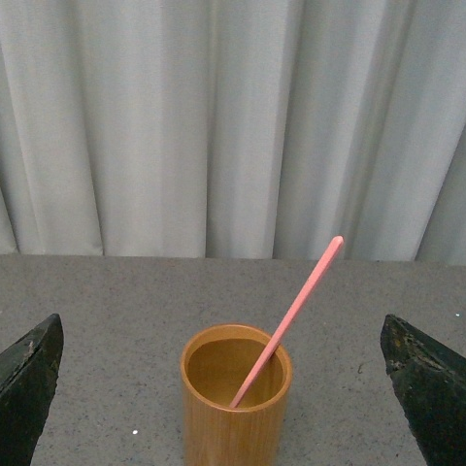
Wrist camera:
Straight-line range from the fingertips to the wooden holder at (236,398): 9 in.
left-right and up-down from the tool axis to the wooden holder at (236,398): Right: 1 in / down: 8 in.
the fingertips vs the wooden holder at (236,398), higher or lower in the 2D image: Higher.
